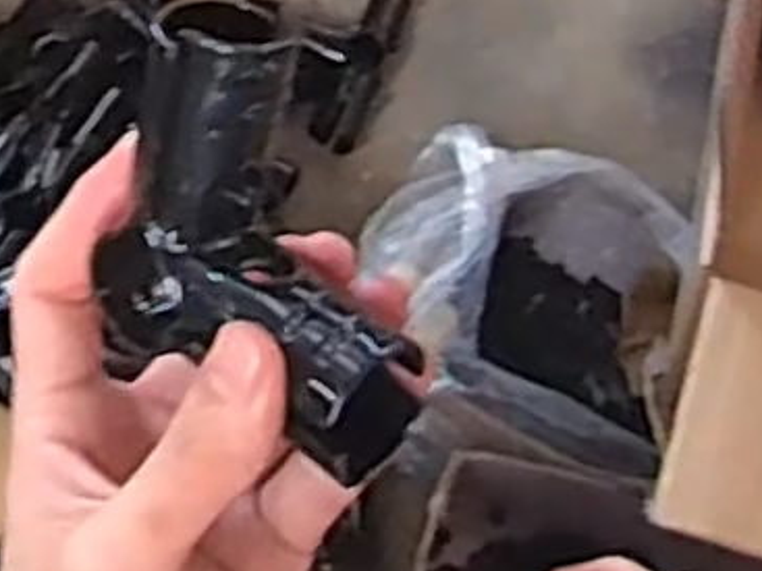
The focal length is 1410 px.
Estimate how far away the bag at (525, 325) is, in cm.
85.0
